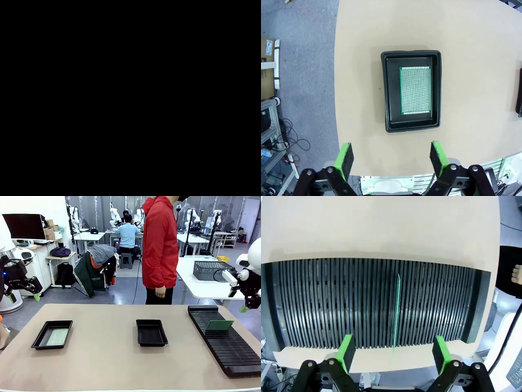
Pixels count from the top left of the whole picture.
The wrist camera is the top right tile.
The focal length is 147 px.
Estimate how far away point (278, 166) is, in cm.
136.6
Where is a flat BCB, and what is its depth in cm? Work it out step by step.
Position in the image: (415, 90)
Edges: (415, 66), (417, 113)
Span in pixels = √((417 − 415)² + (113 − 66)²) = 47 px
Real span ≈ 11.9 cm
Distance = focal length × real span / span in pixels = 147 × 11.9 / 47 = 37.2 cm
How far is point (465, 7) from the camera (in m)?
0.318
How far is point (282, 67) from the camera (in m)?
1.090
